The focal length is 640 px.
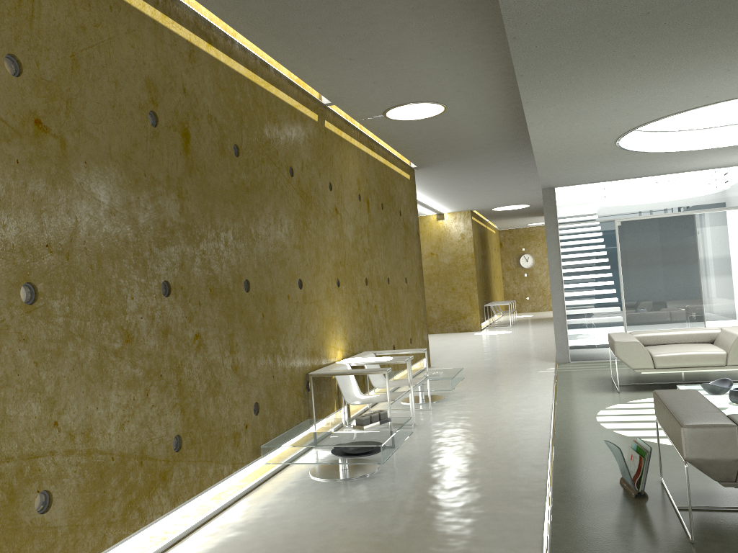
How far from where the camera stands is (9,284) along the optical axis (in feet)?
8.76

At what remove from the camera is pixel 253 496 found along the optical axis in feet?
14.4

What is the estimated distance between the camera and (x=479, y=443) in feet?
17.4

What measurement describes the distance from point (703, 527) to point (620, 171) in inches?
251

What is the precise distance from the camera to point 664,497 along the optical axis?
3735 mm

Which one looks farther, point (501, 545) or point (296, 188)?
point (296, 188)

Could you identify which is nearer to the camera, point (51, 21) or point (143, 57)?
point (51, 21)

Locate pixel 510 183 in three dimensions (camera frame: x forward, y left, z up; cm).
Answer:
(1317, -292, 191)

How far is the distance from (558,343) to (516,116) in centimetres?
381

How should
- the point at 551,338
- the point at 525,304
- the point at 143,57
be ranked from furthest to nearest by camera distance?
the point at 525,304, the point at 551,338, the point at 143,57

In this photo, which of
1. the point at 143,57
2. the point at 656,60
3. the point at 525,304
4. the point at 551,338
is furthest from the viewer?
the point at 525,304

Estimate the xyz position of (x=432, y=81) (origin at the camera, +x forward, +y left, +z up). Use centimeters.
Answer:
(615, -61, 188)

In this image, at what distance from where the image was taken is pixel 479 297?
57.8 ft

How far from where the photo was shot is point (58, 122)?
3014mm

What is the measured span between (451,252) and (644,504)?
14.0 m

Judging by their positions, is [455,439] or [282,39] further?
[455,439]

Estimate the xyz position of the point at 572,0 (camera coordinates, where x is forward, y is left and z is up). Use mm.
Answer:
(3176, -1012, 1373)

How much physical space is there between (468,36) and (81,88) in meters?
3.09

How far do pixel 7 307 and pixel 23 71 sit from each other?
3.46 ft

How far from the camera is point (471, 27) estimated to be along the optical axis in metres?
4.92

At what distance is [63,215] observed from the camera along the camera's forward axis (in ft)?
9.84

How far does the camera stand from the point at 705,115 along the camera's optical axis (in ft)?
23.2

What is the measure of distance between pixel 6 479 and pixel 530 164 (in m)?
9.91
